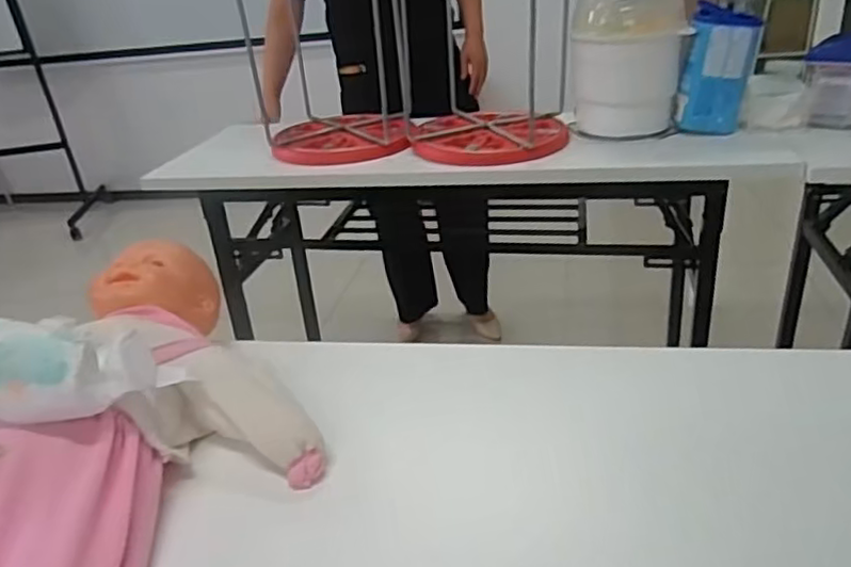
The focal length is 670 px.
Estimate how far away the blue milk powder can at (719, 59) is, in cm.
130.4
